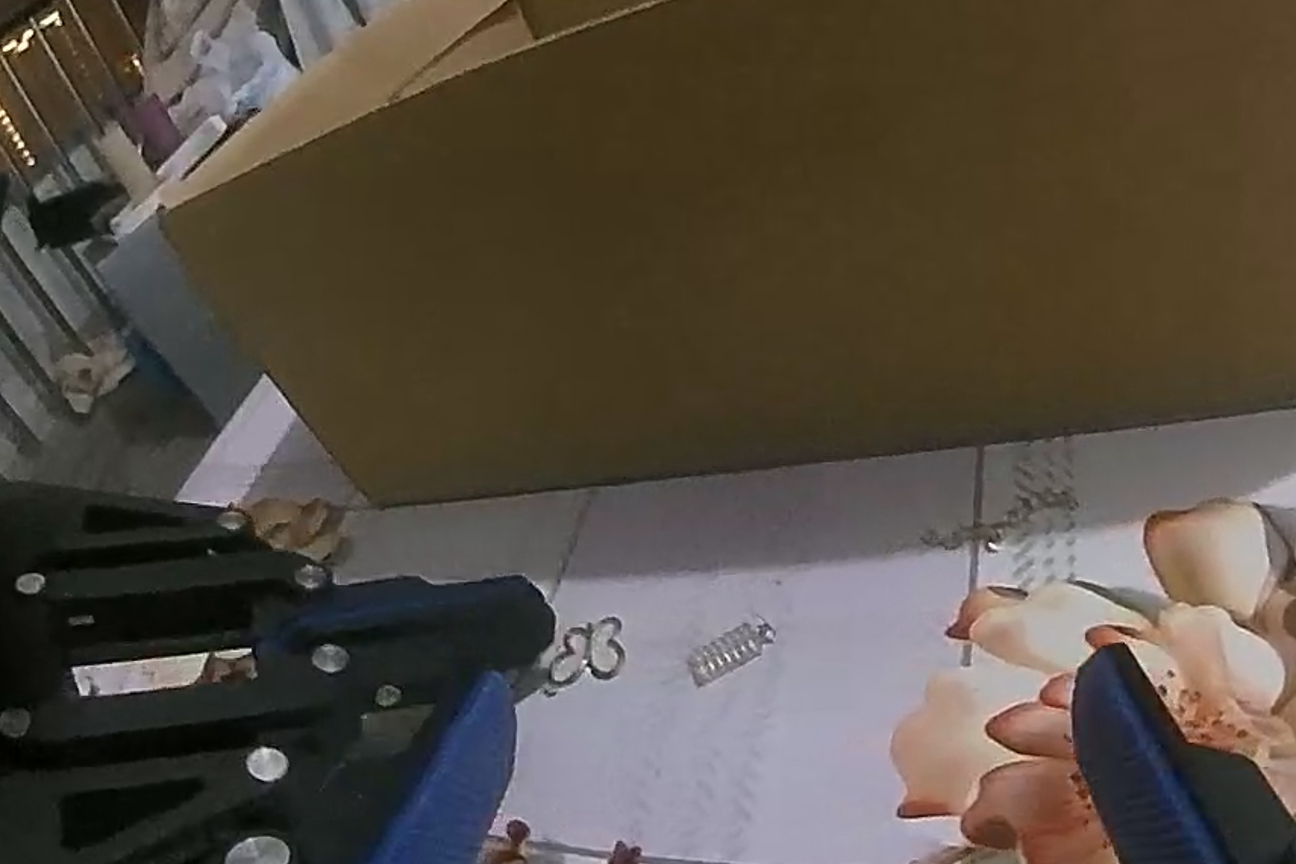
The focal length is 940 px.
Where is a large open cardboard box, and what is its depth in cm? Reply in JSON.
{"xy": [951, 223], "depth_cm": 16.0}
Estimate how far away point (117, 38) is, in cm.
199.8
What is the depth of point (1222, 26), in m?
0.123
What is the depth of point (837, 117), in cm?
14.8
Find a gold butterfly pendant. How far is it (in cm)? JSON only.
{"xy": [587, 651], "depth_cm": 19.7}
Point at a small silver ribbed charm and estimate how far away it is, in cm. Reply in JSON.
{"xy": [731, 651], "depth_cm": 18.5}
